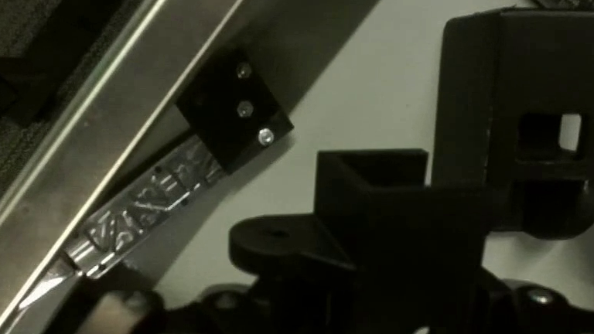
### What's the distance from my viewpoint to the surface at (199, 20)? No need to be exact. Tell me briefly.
Around 6 inches.

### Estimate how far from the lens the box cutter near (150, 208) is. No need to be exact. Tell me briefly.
Approximately 8 inches.

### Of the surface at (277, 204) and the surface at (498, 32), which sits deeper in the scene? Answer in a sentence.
The surface at (277, 204) is the more distant one.

